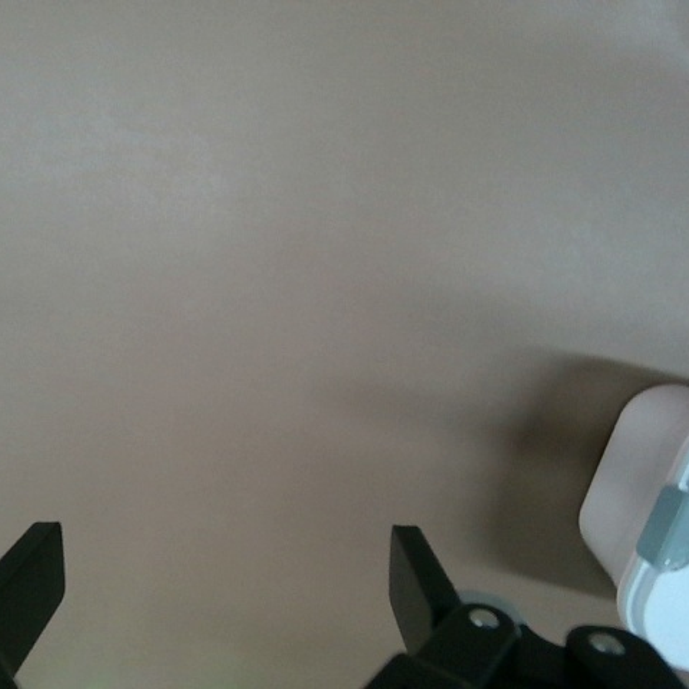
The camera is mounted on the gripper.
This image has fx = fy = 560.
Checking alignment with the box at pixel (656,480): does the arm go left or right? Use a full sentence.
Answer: The box at pixel (656,480) lies to the gripper's right.
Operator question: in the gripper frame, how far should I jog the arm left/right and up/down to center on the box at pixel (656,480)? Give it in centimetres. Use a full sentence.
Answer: Aligning the claw with the box at pixel (656,480) in the tool frame takes 33.3 cm right and 6.9 cm down.
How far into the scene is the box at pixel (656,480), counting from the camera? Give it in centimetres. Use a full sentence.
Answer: From the viewpoint of this photo, the box at pixel (656,480) is 45.2 cm away.
